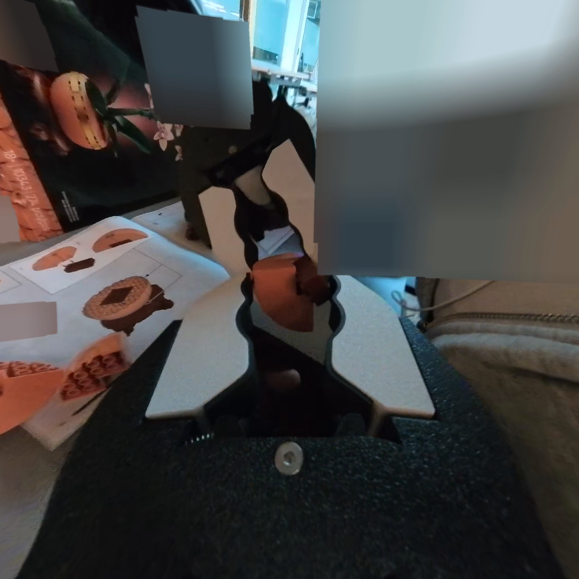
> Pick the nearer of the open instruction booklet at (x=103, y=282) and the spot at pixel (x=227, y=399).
spot at pixel (x=227, y=399)
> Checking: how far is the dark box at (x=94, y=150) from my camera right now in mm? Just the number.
260
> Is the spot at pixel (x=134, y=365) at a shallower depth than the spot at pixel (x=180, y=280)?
Yes.
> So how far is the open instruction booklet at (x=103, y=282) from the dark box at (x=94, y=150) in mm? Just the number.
147
